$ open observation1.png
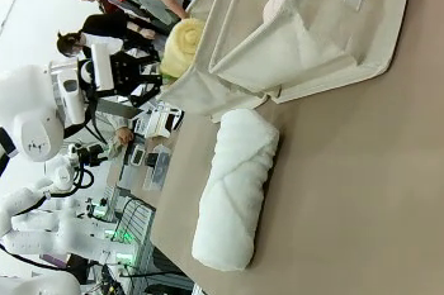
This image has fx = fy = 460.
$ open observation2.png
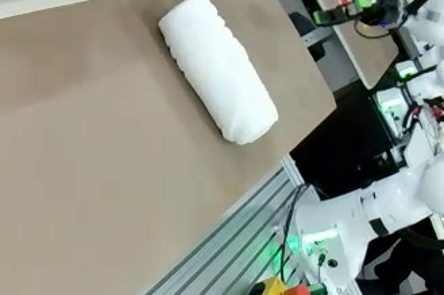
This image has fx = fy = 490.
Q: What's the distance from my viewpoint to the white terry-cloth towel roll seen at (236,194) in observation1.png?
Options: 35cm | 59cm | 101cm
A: 59cm
